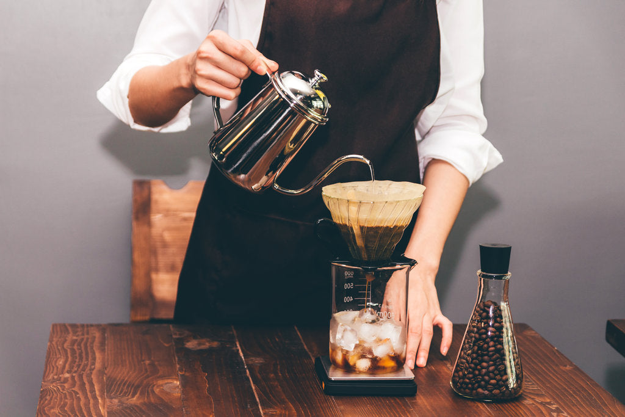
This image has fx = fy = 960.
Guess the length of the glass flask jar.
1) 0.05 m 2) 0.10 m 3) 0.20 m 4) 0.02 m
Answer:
3)
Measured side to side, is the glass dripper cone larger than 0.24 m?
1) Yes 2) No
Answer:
2)
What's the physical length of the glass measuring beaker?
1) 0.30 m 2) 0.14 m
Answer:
2)
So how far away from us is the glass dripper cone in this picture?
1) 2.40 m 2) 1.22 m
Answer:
2)
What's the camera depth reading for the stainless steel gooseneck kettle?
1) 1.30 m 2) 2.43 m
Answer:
1)
